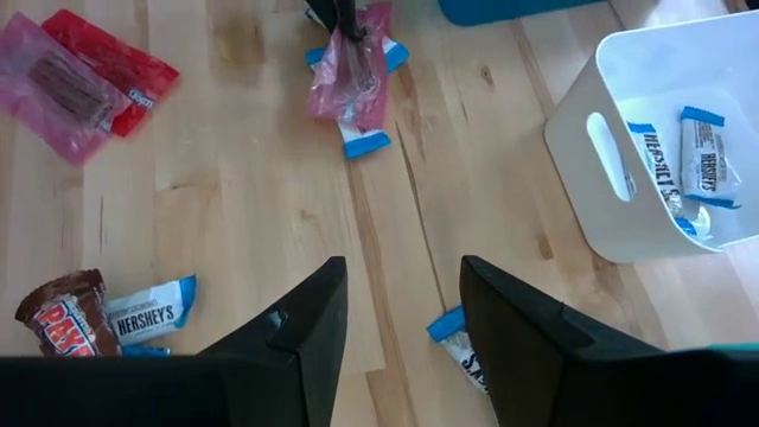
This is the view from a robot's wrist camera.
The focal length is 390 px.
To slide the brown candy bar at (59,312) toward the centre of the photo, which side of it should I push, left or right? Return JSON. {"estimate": "left"}
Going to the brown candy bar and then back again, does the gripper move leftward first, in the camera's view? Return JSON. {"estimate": "yes"}
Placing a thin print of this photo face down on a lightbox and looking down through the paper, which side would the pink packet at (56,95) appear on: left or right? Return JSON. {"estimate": "right"}
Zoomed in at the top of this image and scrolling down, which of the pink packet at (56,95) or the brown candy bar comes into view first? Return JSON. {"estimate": "the pink packet"}
